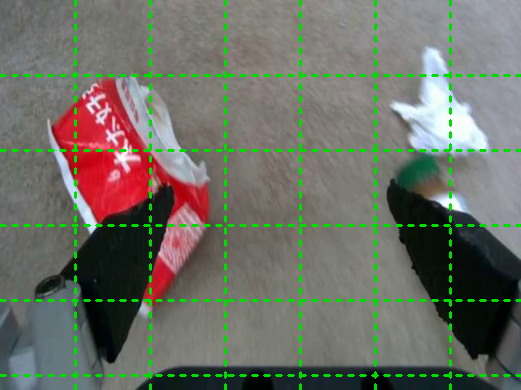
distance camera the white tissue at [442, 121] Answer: around 0.327m
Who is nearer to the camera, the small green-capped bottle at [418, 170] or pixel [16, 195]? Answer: pixel [16, 195]
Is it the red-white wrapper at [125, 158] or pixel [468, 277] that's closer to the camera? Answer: pixel [468, 277]
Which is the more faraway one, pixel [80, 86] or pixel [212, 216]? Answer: pixel [80, 86]
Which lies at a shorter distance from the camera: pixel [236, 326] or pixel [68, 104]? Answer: pixel [236, 326]
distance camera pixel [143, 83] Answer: around 0.310m
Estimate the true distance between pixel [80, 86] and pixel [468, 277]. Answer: around 0.366m
